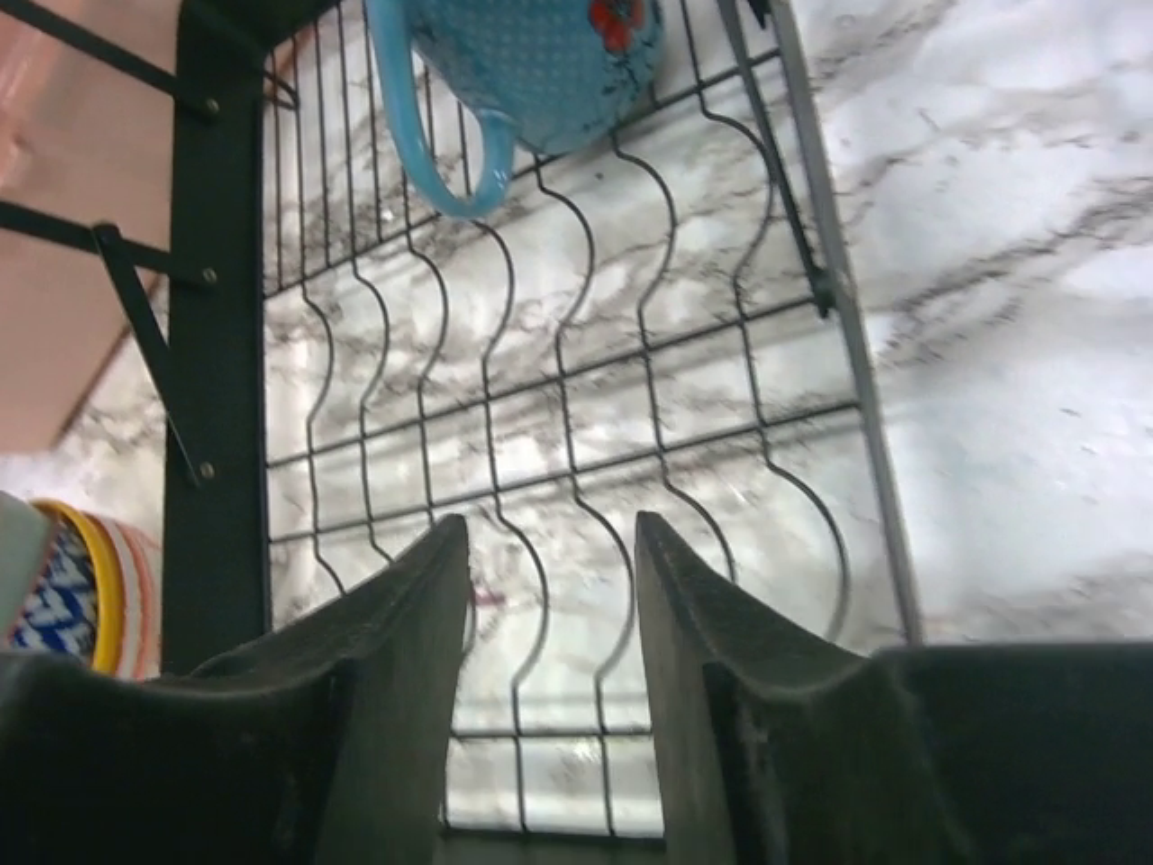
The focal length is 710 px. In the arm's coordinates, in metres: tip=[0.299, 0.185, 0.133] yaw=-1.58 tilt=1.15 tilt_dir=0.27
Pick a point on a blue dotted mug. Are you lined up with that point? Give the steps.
Blue dotted mug: pixel (550, 72)
Spot straight below the gripper: (739, 549)
Error right in the picture ≈ -0.031 m
Error up in the picture ≈ 0.156 m
Picture right, in the arm's axes = (cos(yaw), sin(yaw)) = (cos(-1.58), sin(-1.58)) = (-0.009, -1.000)
Picture up, in the arm's axes = (-sin(yaw), cos(yaw)) = (1.000, -0.009)
Move = error right * picture right + error up * picture up = -0.031 * (-0.009, -1.000) + 0.156 * (1.000, -0.009) = (0.156, 0.030) m
Target = tip + move = (0.299, 0.185) + (0.156, 0.030) = (0.455, 0.215) m
Length of the move = sqrt(0.156^2 + 0.030^2) = 0.159 m
Lined up (within 0.02 m)? 0.159 >= 0.02, so no
